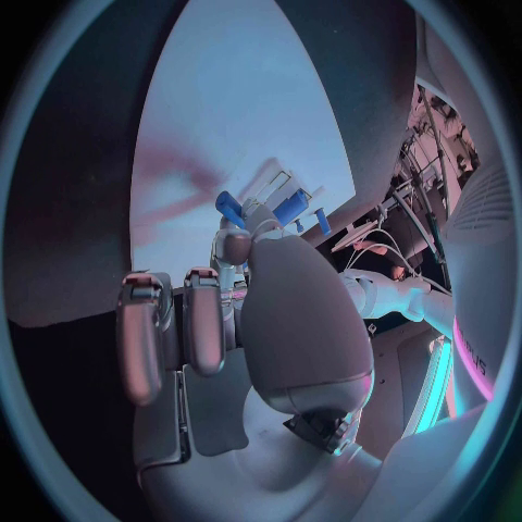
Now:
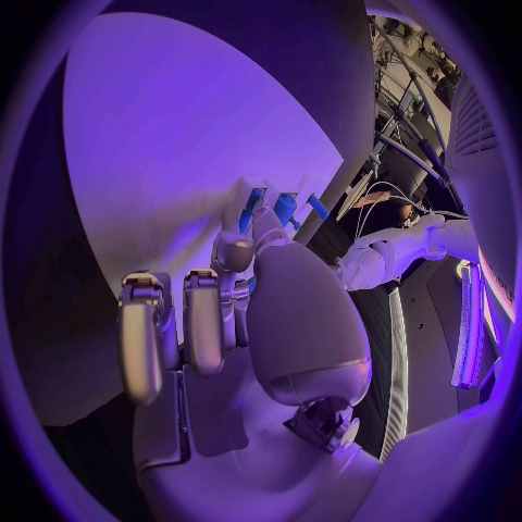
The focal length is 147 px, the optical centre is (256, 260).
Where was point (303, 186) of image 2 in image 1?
[318, 195]
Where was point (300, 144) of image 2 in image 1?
[326, 158]
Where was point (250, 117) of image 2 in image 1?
[299, 114]
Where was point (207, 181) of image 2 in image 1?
[250, 142]
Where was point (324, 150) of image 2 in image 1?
[343, 175]
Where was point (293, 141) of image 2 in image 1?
[321, 152]
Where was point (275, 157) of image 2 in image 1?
[304, 156]
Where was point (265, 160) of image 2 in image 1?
[297, 154]
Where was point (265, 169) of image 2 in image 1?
[294, 162]
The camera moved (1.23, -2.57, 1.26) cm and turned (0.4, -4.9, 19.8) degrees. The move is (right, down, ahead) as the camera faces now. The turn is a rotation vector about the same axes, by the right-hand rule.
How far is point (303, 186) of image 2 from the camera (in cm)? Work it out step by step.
Same point in image 1: (318, 195)
Lens distortion: too large to triangulate
Depth ≈ 20.1 cm
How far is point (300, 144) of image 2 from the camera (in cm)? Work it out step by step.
Same point in image 1: (326, 158)
Lens distortion: too large to triangulate
Depth ≈ 13.1 cm
